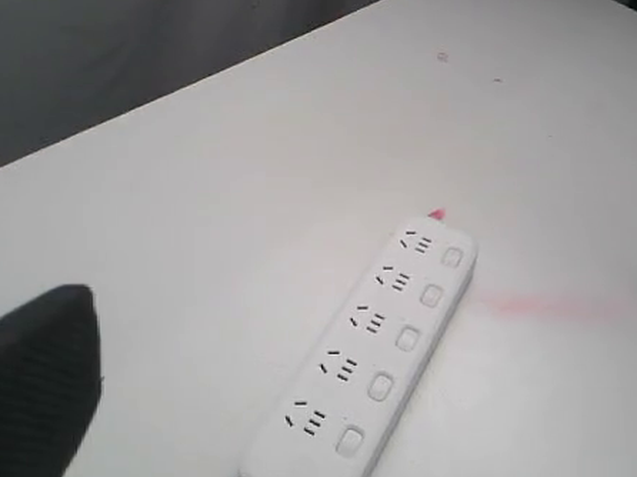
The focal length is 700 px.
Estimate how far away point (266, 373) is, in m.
0.51
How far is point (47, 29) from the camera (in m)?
0.97
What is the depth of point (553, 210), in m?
0.65
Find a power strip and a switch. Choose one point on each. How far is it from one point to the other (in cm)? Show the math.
Power strip: pixel (312, 457), depth ≈ 43.2 cm
Switch: pixel (382, 386), depth ≈ 47.3 cm
Difference in the image plane ≈ 5.3 cm
Depth difference = 47.3 - 43.2 = 4.1 cm
Straight-line distance = √(difference in the image plane² + depth difference²) = √(5.3² + 4.1²) = 6.7 cm
